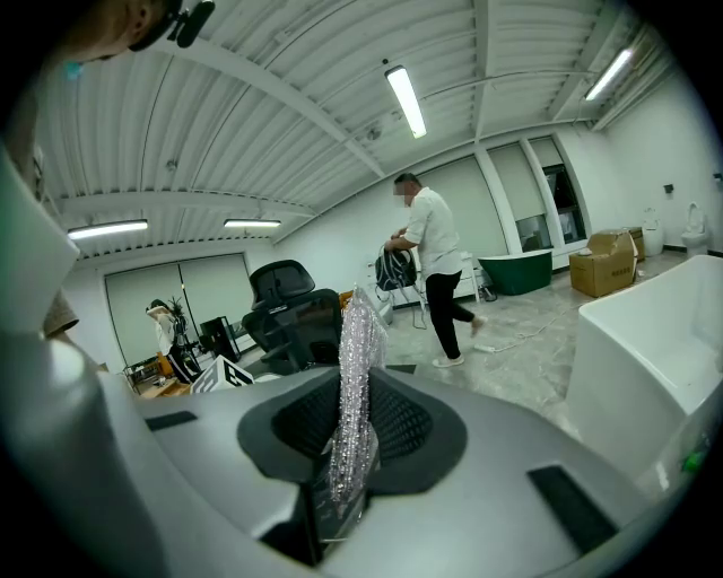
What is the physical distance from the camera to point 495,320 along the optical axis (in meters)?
1.745

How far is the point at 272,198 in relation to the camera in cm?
294.9

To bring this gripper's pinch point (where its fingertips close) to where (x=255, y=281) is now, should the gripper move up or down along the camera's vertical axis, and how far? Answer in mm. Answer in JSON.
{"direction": "up", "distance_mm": 73}

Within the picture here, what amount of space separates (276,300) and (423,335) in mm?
1899

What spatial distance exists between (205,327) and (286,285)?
3732mm

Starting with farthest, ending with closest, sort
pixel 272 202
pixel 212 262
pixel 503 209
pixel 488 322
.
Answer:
pixel 212 262, pixel 272 202, pixel 503 209, pixel 488 322

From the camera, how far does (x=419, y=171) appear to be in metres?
2.945

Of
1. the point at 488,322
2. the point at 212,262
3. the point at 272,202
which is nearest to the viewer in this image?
the point at 488,322

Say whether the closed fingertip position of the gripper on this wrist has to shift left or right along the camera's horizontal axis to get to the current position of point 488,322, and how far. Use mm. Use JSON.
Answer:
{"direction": "right", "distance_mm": 1575}

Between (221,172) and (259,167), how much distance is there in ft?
1.758

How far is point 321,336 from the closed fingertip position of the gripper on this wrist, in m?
0.758

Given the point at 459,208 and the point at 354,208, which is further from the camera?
the point at 354,208

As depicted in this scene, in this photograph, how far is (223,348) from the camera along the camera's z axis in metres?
3.061

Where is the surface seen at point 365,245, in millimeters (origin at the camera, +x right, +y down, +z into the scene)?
(131, -887, 3703)

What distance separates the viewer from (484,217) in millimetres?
2640

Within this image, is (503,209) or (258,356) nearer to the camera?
(503,209)

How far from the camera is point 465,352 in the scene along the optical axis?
1.431 metres

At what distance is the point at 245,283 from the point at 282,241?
164.9 cm

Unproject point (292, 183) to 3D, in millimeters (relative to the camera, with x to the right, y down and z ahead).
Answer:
(-1227, -1863, 2722)

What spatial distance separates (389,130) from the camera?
2018 millimetres

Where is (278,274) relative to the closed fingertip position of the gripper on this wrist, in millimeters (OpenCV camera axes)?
(-374, -104, 652)

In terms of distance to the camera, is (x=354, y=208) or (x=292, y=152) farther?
(x=354, y=208)

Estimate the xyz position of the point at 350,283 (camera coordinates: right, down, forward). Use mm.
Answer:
(-207, -41, 4015)

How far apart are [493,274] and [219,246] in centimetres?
585.1

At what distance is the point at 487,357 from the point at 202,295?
5.270m

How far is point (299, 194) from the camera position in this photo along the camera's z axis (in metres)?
3.218

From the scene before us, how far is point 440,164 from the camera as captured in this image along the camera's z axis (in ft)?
9.029
